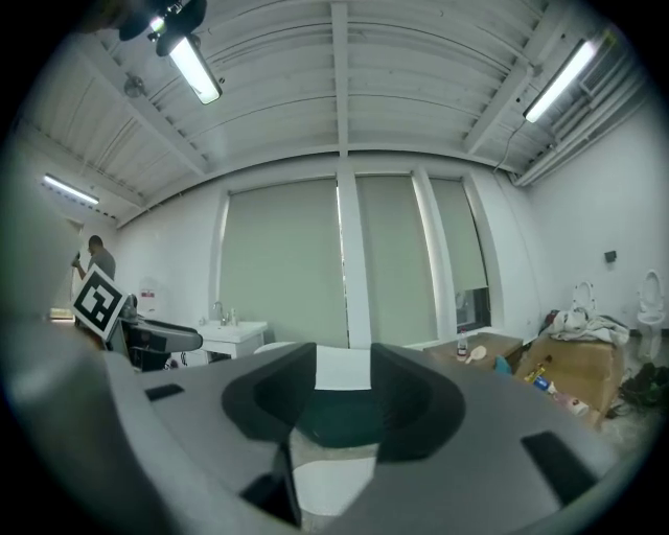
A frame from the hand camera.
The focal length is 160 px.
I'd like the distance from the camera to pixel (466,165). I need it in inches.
63.7 inches
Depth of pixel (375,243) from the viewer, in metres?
1.716 metres
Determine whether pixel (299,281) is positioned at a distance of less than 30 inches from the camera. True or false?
false
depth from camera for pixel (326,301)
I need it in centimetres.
162.4 centimetres
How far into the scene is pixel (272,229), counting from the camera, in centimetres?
179.3 centimetres
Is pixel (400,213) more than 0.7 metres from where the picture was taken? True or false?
true
